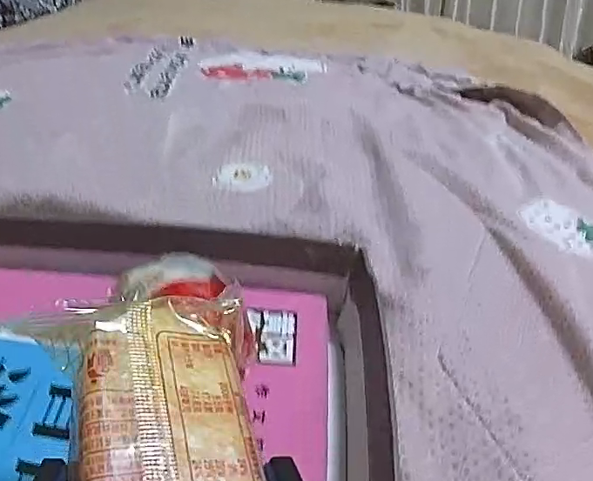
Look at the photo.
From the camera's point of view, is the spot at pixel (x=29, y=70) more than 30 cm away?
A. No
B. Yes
B
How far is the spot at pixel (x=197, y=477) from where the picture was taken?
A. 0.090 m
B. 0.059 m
A
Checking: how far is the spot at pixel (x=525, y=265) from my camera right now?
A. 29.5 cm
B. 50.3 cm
A
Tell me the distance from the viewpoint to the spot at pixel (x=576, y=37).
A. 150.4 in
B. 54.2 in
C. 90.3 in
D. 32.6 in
C
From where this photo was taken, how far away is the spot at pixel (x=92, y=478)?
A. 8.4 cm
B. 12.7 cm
A
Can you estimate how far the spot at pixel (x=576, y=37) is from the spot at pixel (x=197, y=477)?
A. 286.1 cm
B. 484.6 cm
A
